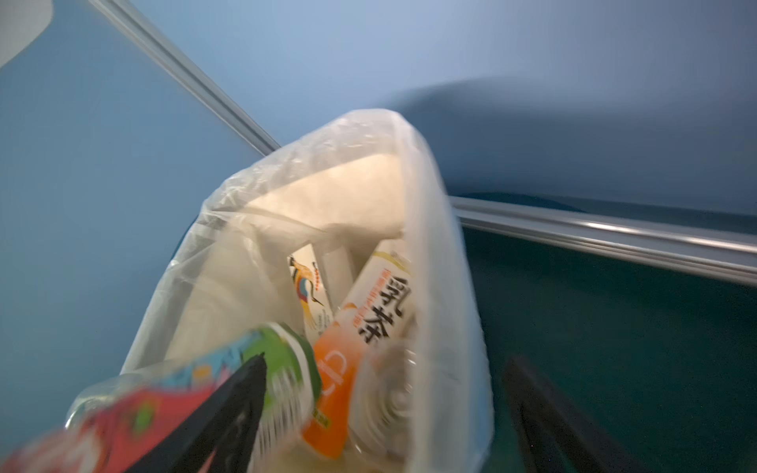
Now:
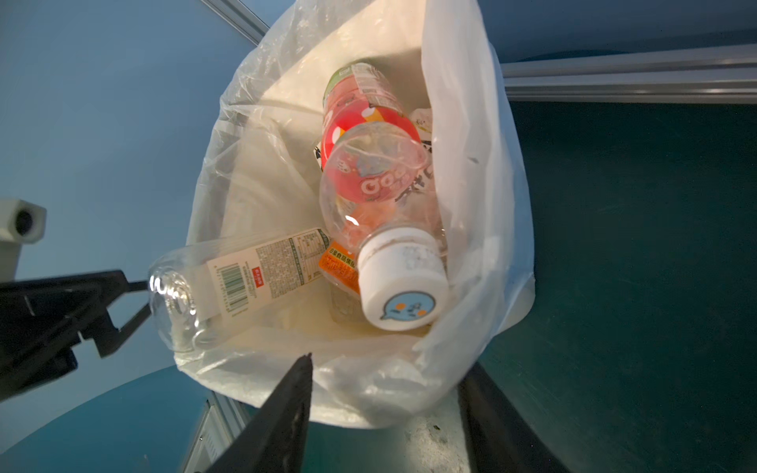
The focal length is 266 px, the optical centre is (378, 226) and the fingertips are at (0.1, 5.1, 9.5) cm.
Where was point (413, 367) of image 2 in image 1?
out of view
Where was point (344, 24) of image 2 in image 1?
[333, 167]
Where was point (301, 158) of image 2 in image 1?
[273, 260]
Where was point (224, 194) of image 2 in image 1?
[184, 301]
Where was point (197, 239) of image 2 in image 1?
[140, 357]
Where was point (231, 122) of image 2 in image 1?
[209, 226]
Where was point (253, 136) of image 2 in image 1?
[228, 240]
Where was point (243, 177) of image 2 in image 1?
[209, 281]
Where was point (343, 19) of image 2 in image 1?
[333, 164]
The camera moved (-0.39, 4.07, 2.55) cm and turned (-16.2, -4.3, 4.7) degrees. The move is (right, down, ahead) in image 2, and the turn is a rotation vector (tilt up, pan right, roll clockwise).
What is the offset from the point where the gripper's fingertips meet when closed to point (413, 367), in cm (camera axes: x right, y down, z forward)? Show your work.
Match in image 1: out of view, so can't triangulate
Estimated depth ~ 8.7 cm
Right of the camera ~ 1.2 cm
Down from the camera ~ 4.3 cm
Offset = (right, down, depth) - fingertips = (1.2, 4.3, 8.7) - (0.1, 5.1, 9.5) = (1.1, -0.8, -0.8) cm
Between the fingers? maybe
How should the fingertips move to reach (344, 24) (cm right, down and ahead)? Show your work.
Match in image 1: (333, 167)
Lens distortion: small, but non-square pixels can throw off triangulation
Estimated depth ~ 19.3 cm
Right of the camera ~ -2.5 cm
Down from the camera ~ -13.7 cm
Offset = (right, down, depth) - fingertips = (-2.5, -13.7, 19.3) - (0.1, 5.1, 9.5) = (-2.6, -18.8, 9.8) cm
Between the fingers? no
